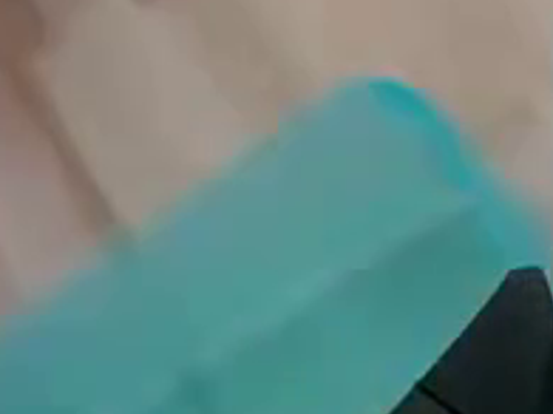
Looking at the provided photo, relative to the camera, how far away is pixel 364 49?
10.67 inches

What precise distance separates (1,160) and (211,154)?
3.43 inches

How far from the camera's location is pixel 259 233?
27.8cm

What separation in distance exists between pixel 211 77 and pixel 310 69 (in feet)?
0.118

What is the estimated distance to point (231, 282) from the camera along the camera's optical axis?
280 millimetres

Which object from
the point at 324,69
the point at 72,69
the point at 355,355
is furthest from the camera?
the point at 72,69

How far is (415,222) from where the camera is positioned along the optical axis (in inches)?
9.86

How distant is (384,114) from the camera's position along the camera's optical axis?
10.32 inches

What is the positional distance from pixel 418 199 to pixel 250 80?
0.072m

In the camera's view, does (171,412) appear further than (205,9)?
No

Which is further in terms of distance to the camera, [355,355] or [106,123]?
[106,123]

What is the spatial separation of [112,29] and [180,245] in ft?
0.274

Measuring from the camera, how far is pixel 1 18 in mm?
360

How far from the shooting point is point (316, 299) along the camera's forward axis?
10.35 inches

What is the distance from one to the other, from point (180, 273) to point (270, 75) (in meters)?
0.065

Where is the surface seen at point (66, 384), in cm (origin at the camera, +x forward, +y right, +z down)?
(30.7, -6.1, 5.3)

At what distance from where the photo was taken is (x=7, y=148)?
0.344 meters

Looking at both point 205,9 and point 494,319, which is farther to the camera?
point 205,9

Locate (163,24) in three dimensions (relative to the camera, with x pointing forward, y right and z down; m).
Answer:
(0.317, -0.036, -0.060)

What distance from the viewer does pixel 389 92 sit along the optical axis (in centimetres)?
26.4

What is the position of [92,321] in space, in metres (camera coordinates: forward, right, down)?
(0.306, -0.054, 0.035)

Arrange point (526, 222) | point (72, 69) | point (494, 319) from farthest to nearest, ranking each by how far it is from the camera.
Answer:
point (72, 69) → point (526, 222) → point (494, 319)

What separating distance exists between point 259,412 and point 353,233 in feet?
0.182
